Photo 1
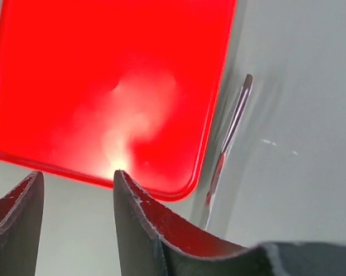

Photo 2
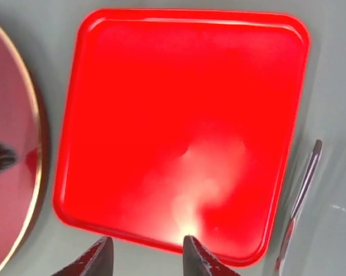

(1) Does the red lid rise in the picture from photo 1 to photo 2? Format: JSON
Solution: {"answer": "no"}
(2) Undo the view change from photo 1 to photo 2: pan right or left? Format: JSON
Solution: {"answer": "right"}
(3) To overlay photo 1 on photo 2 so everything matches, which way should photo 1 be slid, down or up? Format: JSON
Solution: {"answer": "down"}
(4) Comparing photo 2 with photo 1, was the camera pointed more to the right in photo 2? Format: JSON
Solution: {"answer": "no"}
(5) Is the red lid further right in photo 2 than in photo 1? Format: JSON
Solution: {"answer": "yes"}
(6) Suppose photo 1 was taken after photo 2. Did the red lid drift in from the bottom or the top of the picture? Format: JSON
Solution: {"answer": "the bottom"}
